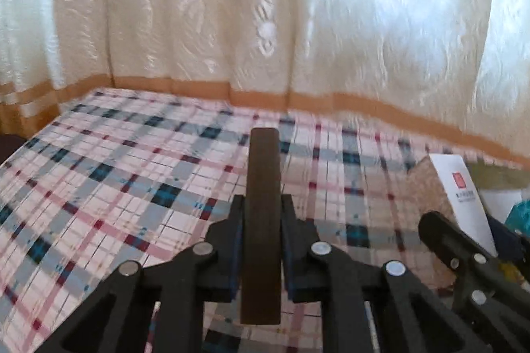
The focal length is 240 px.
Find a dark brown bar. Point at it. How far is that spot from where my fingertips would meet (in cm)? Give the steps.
Where the fingertips would meet: pixel (261, 204), depth ≈ 13.1 cm
Dark brown bar: pixel (263, 205), depth ≈ 10.6 cm
Forward = object depth - fingertip depth = 10.6 - 13.1 = -2.5 cm
Right of the fingertips ≈ 0.1 cm
Down from the fingertips ≈ -0.6 cm
Straight-line distance = √(forward² + right² + down²) = √((-2.5)² + 0.1² + (-0.6)²) = 2.6 cm
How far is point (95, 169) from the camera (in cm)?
21.6
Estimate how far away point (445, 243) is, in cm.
8.5
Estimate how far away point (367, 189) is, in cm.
22.9
